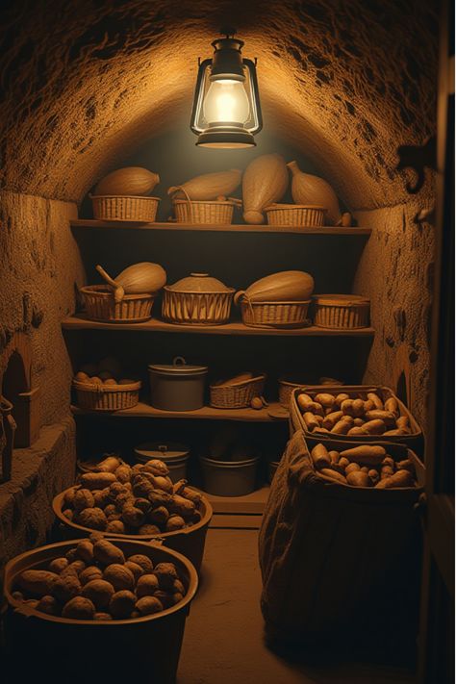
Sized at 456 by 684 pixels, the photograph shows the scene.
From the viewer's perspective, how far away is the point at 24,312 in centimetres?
359

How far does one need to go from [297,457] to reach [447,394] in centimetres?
130

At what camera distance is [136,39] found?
292 centimetres

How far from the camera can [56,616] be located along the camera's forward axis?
258 centimetres

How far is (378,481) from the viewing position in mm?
2955

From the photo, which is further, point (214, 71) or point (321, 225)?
point (321, 225)

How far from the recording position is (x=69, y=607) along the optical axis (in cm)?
254

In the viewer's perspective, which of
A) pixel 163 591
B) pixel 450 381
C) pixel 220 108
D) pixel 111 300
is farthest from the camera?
pixel 111 300

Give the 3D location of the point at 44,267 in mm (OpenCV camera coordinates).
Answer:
(-937, -379, 3951)

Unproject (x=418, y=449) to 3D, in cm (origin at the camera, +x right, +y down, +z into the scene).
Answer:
(78, 44, 316)

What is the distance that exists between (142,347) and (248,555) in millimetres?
1667

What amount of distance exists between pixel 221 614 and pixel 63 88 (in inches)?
90.8

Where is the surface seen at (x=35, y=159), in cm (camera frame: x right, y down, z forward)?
(-84, -79, 335)

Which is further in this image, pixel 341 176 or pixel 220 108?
pixel 341 176

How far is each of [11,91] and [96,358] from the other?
2.67 metres

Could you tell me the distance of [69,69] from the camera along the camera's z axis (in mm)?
2840

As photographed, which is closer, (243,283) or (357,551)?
(357,551)

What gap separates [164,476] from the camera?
12.3 feet

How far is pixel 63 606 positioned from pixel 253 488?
2.19m

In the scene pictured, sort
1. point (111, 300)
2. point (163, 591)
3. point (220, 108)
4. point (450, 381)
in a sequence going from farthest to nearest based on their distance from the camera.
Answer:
point (111, 300)
point (220, 108)
point (163, 591)
point (450, 381)

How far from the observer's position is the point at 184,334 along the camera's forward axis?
5.10 m

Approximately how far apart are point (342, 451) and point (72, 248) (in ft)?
7.29

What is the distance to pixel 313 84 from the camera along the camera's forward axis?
3.44 m
